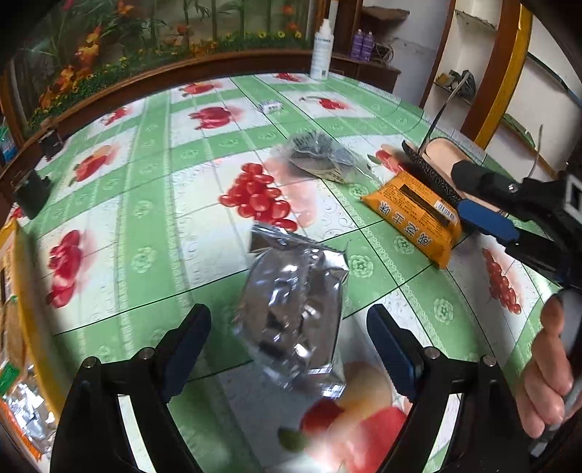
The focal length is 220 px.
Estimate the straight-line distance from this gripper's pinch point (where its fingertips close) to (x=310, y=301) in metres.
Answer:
0.020

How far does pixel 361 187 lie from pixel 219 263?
0.501 ft

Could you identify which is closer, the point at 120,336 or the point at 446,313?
the point at 120,336

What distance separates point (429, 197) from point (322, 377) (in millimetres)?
190

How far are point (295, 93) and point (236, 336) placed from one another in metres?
0.415

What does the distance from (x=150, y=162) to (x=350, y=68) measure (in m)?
1.349

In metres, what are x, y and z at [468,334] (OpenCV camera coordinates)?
(0.150, 0.075, 0.131)

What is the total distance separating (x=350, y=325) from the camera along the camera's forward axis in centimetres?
13.6

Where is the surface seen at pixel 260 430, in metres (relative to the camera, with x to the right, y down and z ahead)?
(-0.016, 0.107, 0.095)

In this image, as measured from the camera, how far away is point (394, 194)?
7.22 inches

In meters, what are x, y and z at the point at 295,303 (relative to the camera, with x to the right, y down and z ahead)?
(0.003, 0.030, 0.113)

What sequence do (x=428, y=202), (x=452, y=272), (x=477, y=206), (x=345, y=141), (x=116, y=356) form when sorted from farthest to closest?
1. (x=345, y=141)
2. (x=428, y=202)
3. (x=452, y=272)
4. (x=477, y=206)
5. (x=116, y=356)

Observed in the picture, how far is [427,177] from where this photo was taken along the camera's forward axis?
0.211m

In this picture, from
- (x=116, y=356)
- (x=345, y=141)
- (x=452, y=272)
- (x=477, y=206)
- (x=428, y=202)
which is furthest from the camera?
(x=345, y=141)

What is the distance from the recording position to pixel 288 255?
12.9 cm

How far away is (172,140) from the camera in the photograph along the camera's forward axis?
0.244 metres

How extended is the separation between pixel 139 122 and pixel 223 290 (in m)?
0.360

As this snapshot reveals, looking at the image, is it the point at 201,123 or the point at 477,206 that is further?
the point at 201,123

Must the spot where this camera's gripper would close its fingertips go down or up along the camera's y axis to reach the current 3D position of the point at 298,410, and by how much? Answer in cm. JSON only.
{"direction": "down", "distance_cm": 6.2}

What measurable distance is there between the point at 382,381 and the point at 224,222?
6.44 inches

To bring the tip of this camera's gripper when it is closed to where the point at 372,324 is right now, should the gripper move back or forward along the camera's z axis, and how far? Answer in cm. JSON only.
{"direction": "back", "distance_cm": 2.5}

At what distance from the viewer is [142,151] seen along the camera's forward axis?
0.231 meters

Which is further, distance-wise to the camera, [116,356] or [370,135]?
[370,135]

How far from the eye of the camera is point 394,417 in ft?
0.326

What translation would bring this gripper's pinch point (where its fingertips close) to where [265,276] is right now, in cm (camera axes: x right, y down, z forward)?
(-1.3, -1.7, -0.9)

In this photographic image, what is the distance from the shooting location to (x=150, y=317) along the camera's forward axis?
12.6 cm

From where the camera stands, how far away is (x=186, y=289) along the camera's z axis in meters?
0.140
